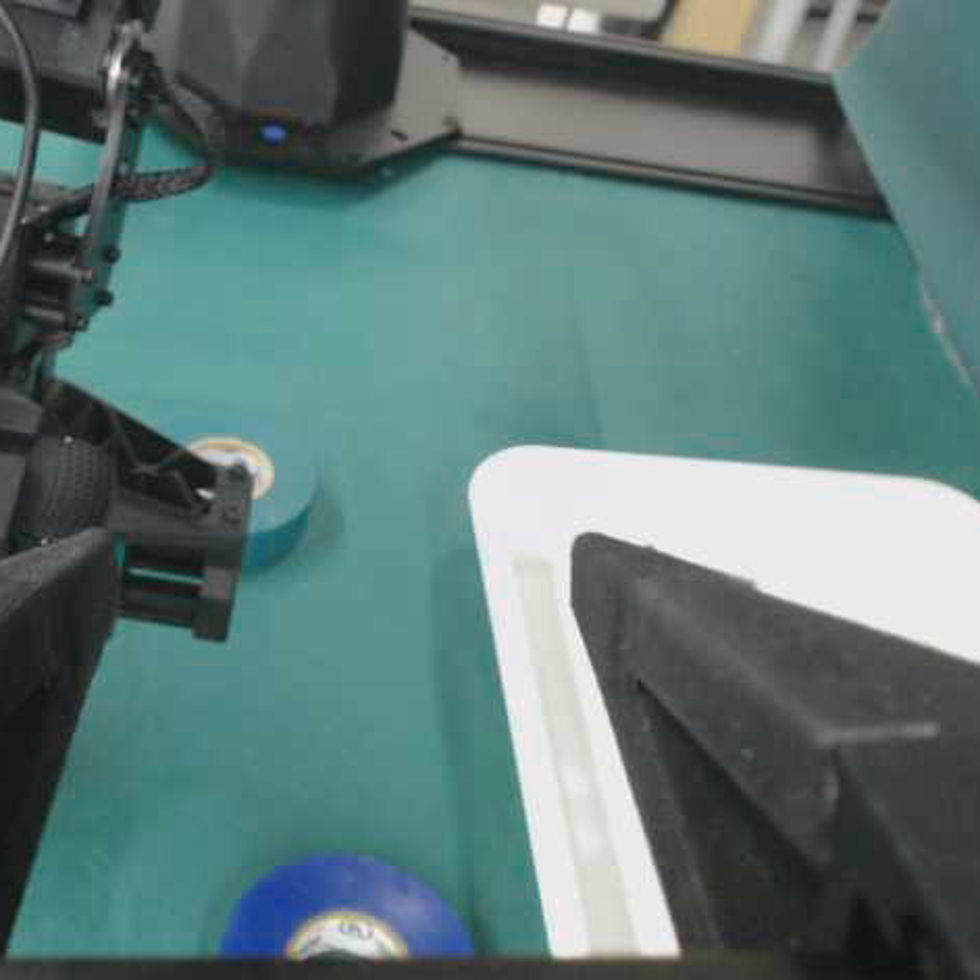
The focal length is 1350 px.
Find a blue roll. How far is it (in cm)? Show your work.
Position in the image: (321, 906)
Endpoints: (233, 909), (447, 905)
Size in pixels = √((447 - 233)² + (909 - 905)²) = 214 px
Real size ≈ 6.1 cm
Depth = focal length · real size / size in pixels = 1350 · 6.1 / 214 = 38.5 cm
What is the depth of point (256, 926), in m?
0.369
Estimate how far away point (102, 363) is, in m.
0.569
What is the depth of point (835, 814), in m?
0.087
